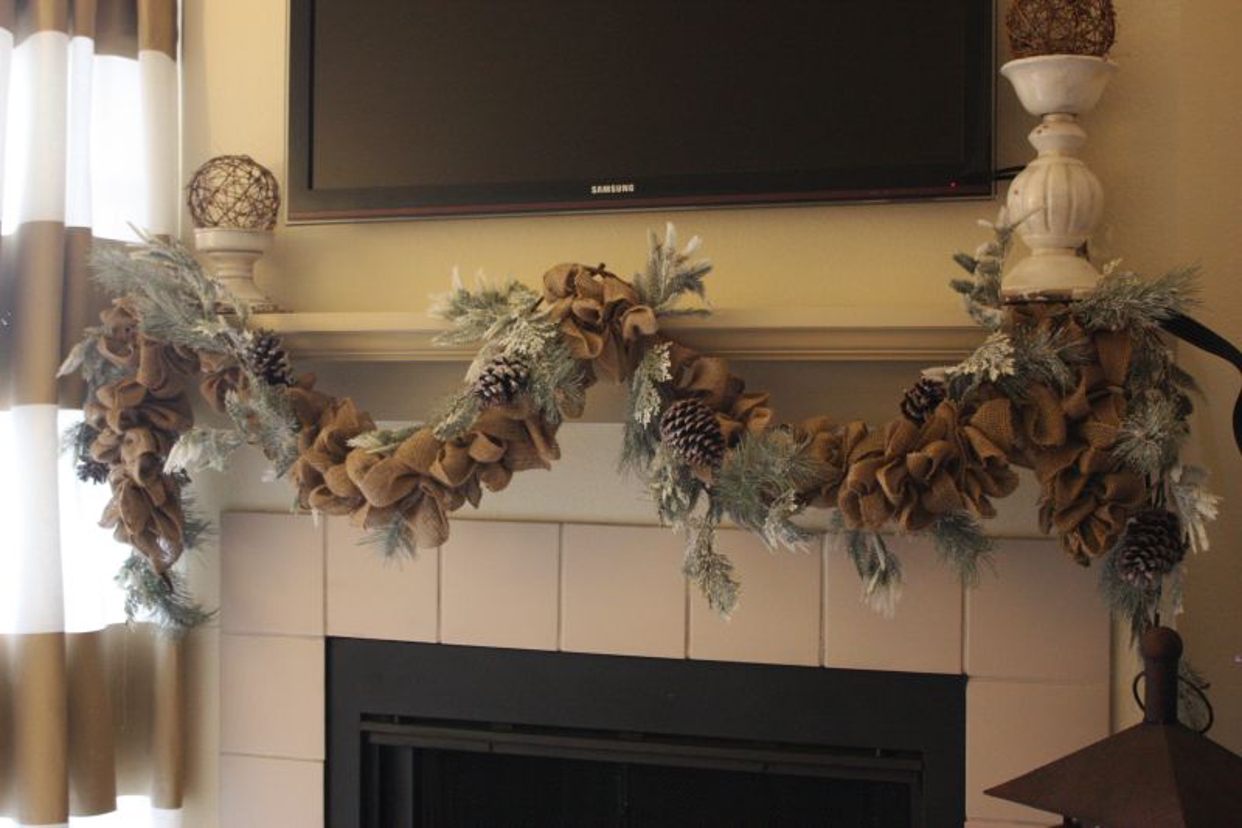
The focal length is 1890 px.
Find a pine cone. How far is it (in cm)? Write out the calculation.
Position in the image: (1151, 547)
Edge pixels: (1132, 583), (1168, 511)
Span in pixels = √((1168 − 1132)² + (583 − 511)²) = 80 px
True span ≈ 10.2 cm
Distance from the camera = focal length × true span / span in pixels = 1890 × 10.2 / 80 = 241.0 cm
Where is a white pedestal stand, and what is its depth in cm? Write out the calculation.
Position in the image: (1056, 176)
Edge pixels: (1050, 297), (1062, 55)
Span in pixels = √((1062 − 1050)² + (297 − 55)²) = 242 px
True span ≈ 32.4 cm
Distance from the camera = focal length × true span / span in pixels = 1890 × 32.4 / 242 = 253.0 cm
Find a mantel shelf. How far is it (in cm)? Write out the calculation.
Position in the image: (688, 331)
Edge pixels: (260, 325), (980, 337)
Span in pixels = √((980 − 260)² + (337 − 325)²) = 720 px
True span ≈ 98.6 cm
Distance from the camera = focal length × true span / span in pixels = 1890 × 98.6 / 720 = 258.8 cm
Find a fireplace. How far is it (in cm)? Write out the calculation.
Position in the image: (634, 741)
Edge pixels: (331, 732), (964, 751)
Span in pixels = √((964 − 331)² + (751 − 732)²) = 633 px
True span ≈ 97.3 cm
Distance from the camera = focal length × true span / span in pixels = 1890 × 97.3 / 633 = 290.5 cm
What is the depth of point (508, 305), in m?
2.575
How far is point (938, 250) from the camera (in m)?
2.729
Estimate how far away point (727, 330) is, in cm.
258.9
